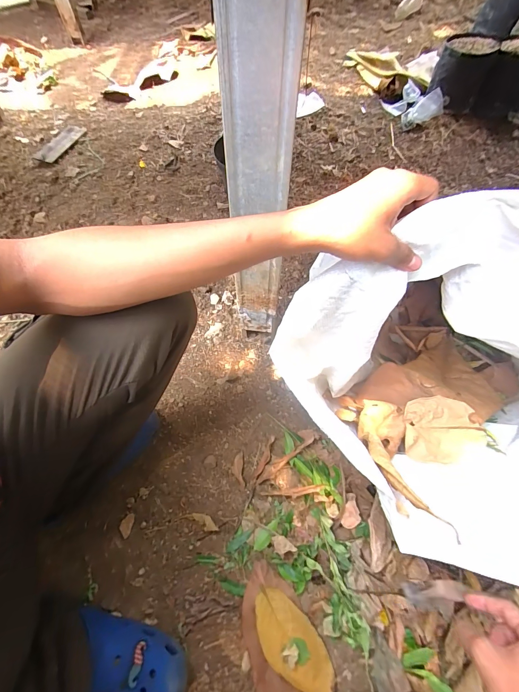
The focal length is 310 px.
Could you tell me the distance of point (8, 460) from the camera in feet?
0.93

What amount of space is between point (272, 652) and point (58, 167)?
1.37m

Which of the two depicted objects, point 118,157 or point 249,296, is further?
point 118,157

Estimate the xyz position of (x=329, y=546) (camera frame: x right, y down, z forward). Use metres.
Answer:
(0.101, 0.304, 0.501)

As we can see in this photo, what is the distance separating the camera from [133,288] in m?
0.23

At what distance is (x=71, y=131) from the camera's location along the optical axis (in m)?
1.09

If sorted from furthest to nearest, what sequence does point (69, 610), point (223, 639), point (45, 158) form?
point (45, 158) > point (223, 639) > point (69, 610)

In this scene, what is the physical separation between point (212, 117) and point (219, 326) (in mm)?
993

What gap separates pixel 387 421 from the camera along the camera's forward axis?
1.529 ft

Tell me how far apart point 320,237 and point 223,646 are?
0.56m

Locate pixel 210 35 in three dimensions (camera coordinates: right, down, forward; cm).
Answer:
(-28.7, -172.7, 158.2)

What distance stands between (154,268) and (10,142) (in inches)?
58.41

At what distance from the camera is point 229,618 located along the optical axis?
0.47 m

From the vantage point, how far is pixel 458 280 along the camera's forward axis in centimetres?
31.2

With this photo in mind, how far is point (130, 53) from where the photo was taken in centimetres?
161.6

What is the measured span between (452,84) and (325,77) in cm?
51.5

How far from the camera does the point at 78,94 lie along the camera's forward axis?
52.92 inches

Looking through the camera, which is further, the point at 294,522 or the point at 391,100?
the point at 391,100

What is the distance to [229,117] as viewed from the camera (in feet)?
0.95

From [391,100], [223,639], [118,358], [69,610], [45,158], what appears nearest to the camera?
[118,358]

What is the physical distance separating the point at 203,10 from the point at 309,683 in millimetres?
2908

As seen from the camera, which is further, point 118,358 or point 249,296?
point 249,296

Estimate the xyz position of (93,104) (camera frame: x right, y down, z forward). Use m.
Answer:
(-0.769, -1.108, 1.273)
